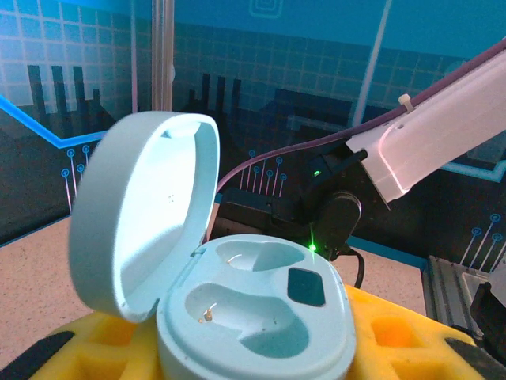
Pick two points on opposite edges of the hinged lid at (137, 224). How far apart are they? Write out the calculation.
Real size ≈ 3.7 cm
Endpoints: (112, 314), (169, 112)
Size in pixels = √((169 − 112)² + (314 − 112)²) = 210 px
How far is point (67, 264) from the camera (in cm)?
51.5
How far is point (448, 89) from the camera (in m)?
0.249
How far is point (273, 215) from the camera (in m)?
0.281
